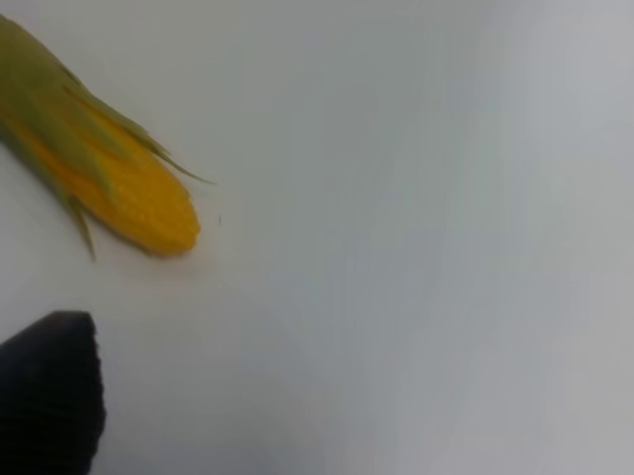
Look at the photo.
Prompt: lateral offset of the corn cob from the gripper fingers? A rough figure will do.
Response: left by 16 centimetres

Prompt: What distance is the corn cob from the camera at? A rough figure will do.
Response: approx. 38 centimetres

